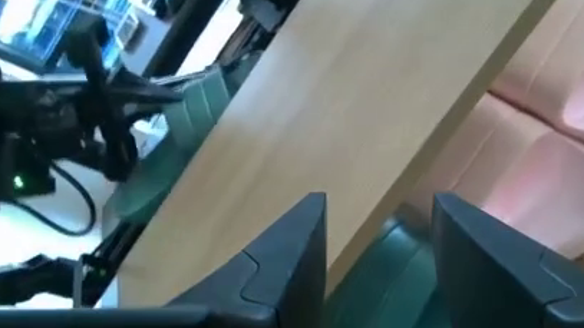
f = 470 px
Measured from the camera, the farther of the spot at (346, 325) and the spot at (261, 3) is the spot at (261, 3).
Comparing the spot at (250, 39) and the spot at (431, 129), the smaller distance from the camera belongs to the spot at (431, 129).
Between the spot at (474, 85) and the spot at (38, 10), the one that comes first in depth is the spot at (474, 85).
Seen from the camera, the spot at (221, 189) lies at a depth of 32.2 cm.
